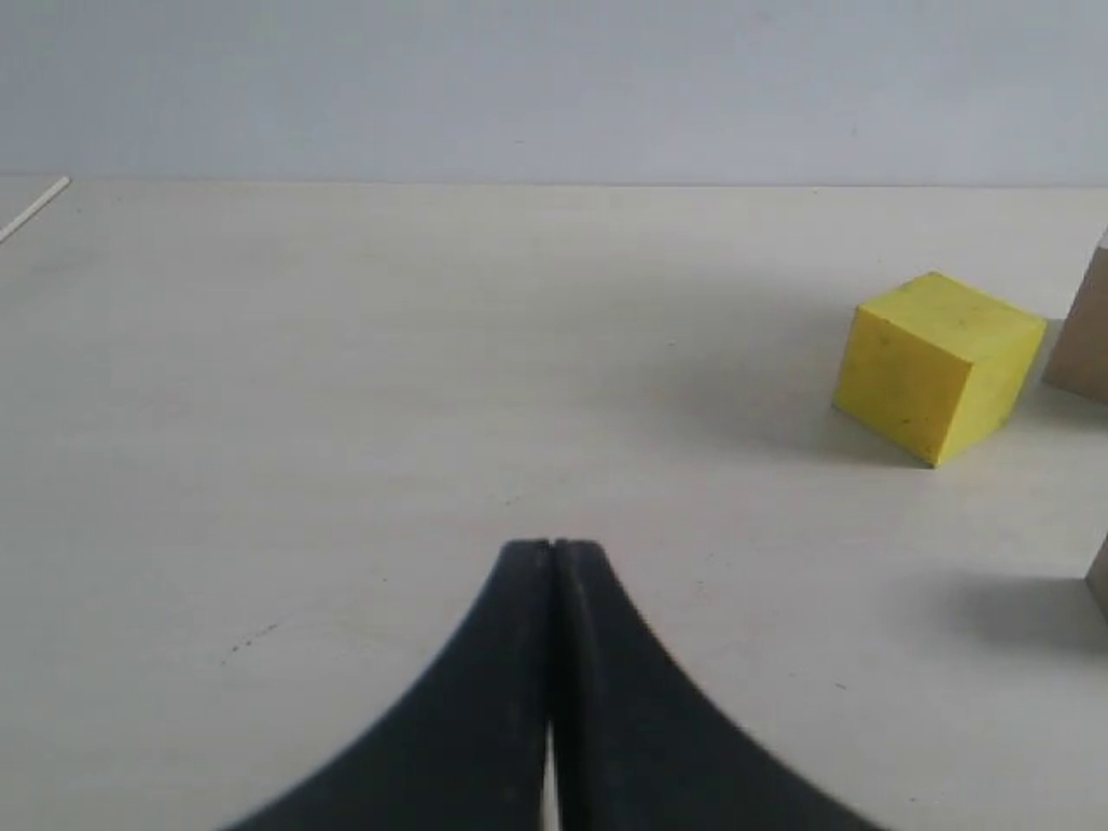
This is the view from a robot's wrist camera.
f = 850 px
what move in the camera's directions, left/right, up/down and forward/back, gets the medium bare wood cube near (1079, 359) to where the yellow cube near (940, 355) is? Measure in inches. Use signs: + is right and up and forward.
(-4, +0, -3)

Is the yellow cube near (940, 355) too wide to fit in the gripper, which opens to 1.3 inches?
yep

